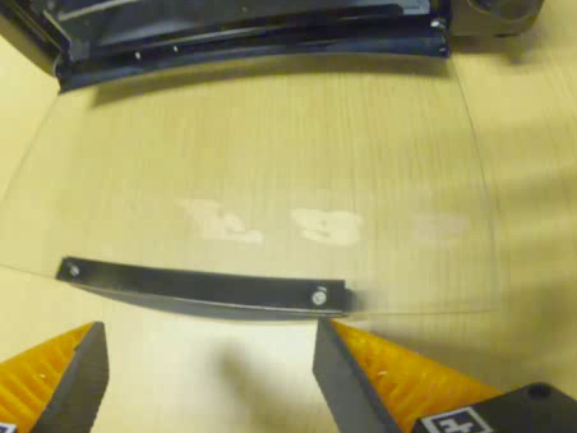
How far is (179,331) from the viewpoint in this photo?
222 millimetres

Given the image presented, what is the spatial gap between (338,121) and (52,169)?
0.707ft

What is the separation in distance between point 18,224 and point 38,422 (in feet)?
0.831

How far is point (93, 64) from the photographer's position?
244 mm

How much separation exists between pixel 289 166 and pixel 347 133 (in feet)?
0.136

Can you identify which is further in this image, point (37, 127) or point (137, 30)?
point (37, 127)

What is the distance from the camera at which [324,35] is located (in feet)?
0.704

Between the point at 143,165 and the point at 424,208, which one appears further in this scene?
the point at 143,165

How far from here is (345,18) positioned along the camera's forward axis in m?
0.209

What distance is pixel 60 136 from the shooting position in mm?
290

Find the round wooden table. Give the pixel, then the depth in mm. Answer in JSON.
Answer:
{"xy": [535, 73], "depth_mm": 220}

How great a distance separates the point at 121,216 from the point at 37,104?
0.169m

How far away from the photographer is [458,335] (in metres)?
0.191

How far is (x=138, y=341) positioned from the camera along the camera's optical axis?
22.5 centimetres

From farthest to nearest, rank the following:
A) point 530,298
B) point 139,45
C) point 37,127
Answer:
point 37,127, point 139,45, point 530,298

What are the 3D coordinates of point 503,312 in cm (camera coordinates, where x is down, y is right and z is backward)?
(5.8, 11.1, -18.9)

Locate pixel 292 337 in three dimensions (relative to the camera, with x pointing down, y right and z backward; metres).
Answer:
(0.072, 0.004, -0.208)

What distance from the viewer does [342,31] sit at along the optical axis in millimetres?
212
